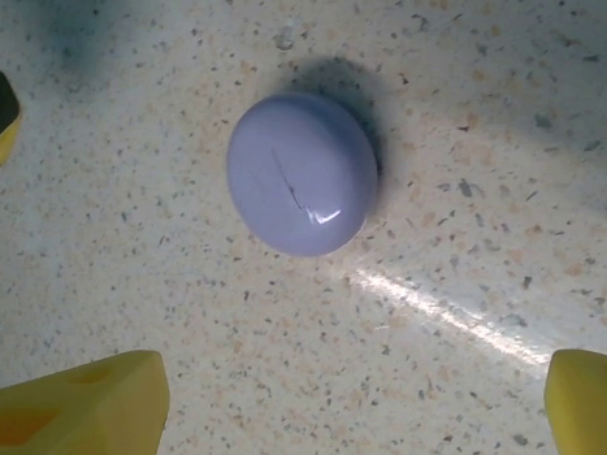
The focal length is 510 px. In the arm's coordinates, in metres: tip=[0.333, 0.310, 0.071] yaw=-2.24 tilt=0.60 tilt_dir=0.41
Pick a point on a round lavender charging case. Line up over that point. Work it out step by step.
Round lavender charging case: at (300, 156)
Going straight down, the gripper lands at: (463, 274)
Gap right in the picture: about -0.041 m
Gap up in the picture: about 0.033 m
Picture right, in the arm's axes = (cos(yaw), sin(yaw)) = (cos(-2.24), sin(-2.24)) = (-0.620, -0.784)
Picture up, in the arm's axes = (-sin(yaw), cos(yaw)) = (0.784, -0.620)
Move = gap right * picture right + gap up * picture up = -0.041 * (-0.620, -0.784) + 0.033 * (0.784, -0.620) = (0.051, 0.012) m
Goal = tip + move = (0.333, 0.310) + (0.051, 0.012) = (0.384, 0.322) m
Length of the move = sqrt(0.051^2 + 0.012^2) = 0.052 m
Lined up to begin with (within 0.02 m)? 0.052 >= 0.02, so no
